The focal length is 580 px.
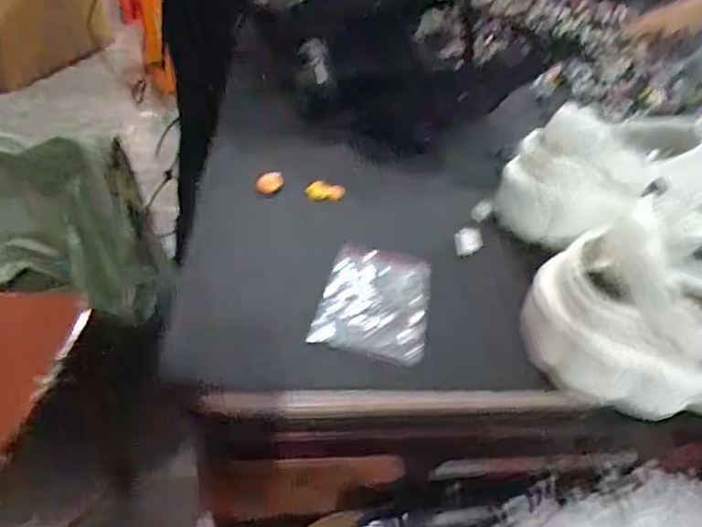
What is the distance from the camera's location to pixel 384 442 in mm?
377

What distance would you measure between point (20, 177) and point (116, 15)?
95.1cm

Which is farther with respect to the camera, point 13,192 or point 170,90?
point 170,90

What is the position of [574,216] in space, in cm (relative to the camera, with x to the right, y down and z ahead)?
(17.9, -3.8, 46.4)

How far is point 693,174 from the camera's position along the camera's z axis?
1.477 ft

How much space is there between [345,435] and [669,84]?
809 millimetres

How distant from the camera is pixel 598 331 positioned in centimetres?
34.2

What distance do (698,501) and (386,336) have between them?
24.2 centimetres

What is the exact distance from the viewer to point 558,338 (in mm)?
363

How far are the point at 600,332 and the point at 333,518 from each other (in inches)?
8.77

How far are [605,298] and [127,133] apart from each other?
7.234 feet

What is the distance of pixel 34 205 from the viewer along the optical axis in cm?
127.5

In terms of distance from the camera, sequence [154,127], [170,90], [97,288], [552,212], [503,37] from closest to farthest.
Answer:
1. [552,212]
2. [503,37]
3. [97,288]
4. [170,90]
5. [154,127]

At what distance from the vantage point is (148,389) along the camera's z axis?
3.276ft

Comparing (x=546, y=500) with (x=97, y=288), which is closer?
(x=546, y=500)

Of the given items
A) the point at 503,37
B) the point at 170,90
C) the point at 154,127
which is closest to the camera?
the point at 503,37

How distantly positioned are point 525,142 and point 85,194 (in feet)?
3.454

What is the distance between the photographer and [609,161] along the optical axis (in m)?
0.440

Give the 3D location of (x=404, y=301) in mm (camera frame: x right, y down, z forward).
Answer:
(39, 28, 423)

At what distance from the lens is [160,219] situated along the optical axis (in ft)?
5.785

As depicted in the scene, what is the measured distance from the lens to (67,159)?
1235mm

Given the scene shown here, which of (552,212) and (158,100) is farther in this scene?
(158,100)

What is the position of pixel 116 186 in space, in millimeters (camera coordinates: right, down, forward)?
(-498, -164, 1228)
